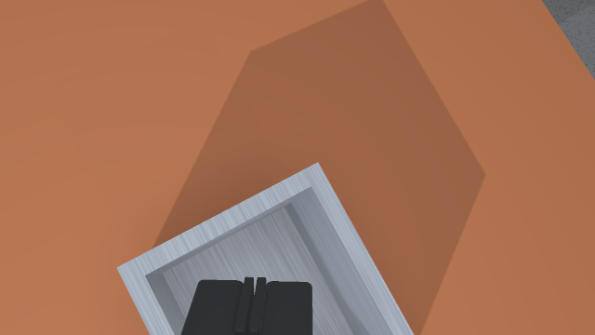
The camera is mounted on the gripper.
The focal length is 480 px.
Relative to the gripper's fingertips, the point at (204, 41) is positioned 0.05 metres to the left, 0.04 metres up and 0.18 metres forward.
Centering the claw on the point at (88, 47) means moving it 0.10 metres to the left and 0.04 metres up.
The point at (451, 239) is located 0.18 metres from the end effector's fingertips.
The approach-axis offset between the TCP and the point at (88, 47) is 0.16 metres.
